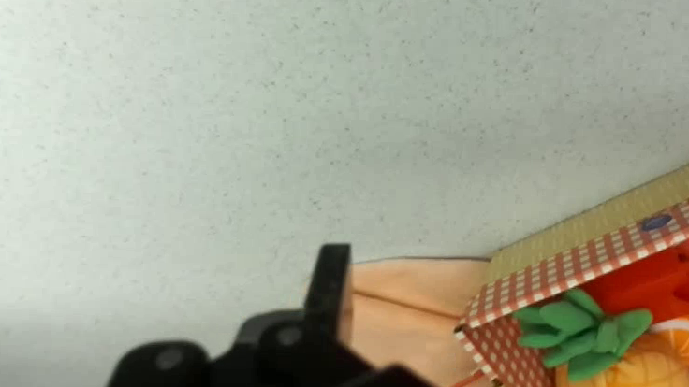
the depth at the spot at pixel 12,62? Give it in centimeters.
=> approximately 49.0 cm
the depth at the spot at pixel 352,225? Give it in centimeters.
=> approximately 52.1 cm
the depth at the spot at pixel 430,252? Give it in centimeters.
=> approximately 52.4 cm
the depth at the spot at pixel 452,386? Give it in centimeters.
=> approximately 55.6 cm
